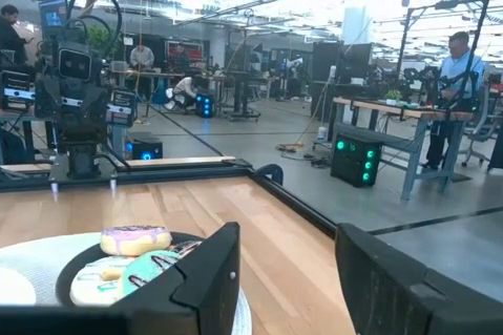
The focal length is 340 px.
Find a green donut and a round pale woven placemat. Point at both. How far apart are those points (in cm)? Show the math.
Green donut: pixel (154, 262), depth ≈ 33.1 cm
Round pale woven placemat: pixel (38, 257), depth ≈ 42.4 cm
Difference in the image plane ≈ 17.4 cm
Depth difference = 42.4 − 33.1 = 9.3 cm
Total distance = √(difference in the image plane² + depth difference²) = √(17.4² + 9.3²) = 19.7 cm
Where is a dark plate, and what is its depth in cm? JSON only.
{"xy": [91, 253], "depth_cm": 40.5}
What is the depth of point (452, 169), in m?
3.550
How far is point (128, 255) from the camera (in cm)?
38.4
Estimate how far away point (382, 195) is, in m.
3.125
